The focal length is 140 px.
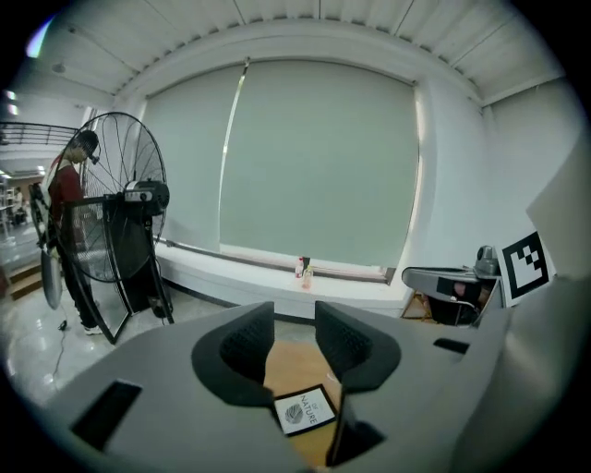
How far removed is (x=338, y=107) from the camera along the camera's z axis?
1.058m

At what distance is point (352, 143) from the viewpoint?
1127 mm

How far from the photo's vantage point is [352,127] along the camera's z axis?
1.090m

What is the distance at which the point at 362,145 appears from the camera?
1122mm

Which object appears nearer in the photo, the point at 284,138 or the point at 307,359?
the point at 307,359

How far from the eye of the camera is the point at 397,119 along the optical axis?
1.020m

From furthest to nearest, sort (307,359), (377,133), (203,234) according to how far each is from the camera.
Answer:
(203,234) → (377,133) → (307,359)

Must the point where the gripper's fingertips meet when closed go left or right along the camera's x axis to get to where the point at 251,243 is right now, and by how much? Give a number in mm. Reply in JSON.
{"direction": "left", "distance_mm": 474}

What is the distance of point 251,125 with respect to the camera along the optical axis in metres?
1.154

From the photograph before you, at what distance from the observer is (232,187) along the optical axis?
130.0cm

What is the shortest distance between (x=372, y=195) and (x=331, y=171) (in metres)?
0.458

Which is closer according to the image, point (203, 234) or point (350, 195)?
point (350, 195)

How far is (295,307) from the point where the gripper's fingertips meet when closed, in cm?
133.0

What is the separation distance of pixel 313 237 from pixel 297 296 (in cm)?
56.9

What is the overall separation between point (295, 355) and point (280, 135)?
165.0 cm

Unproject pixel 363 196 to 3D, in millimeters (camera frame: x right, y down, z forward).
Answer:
(627, -366, 1222)

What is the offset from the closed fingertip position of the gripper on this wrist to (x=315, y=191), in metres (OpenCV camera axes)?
(0.162, -0.453, 1.136)

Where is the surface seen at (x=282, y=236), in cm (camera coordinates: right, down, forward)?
(-14.4, 1.9, 135.9)

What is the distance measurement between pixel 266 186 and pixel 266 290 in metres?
0.990

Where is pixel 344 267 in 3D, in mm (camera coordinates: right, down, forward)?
(568, 383, 1580)

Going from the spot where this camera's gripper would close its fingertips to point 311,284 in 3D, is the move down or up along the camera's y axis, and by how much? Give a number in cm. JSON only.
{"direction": "down", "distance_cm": 44.0}

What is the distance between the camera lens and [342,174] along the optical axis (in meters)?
1.194

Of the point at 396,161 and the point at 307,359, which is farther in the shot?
the point at 396,161

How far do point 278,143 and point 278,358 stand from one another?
1.585 meters

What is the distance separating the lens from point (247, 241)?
1.402 meters

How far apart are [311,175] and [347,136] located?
53.0 cm

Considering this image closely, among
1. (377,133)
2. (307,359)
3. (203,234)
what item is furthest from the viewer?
(203,234)
